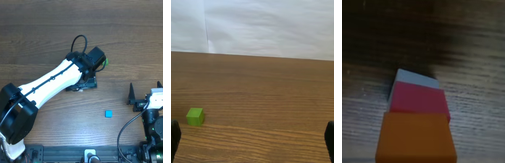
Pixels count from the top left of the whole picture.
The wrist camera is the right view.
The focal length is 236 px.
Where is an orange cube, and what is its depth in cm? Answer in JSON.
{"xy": [416, 155], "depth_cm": 7.5}
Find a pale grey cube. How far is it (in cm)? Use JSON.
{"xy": [416, 79], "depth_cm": 14.1}
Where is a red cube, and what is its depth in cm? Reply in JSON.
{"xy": [419, 99], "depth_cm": 11.2}
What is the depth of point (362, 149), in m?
0.166
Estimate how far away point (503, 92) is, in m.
0.150
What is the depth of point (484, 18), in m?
0.134
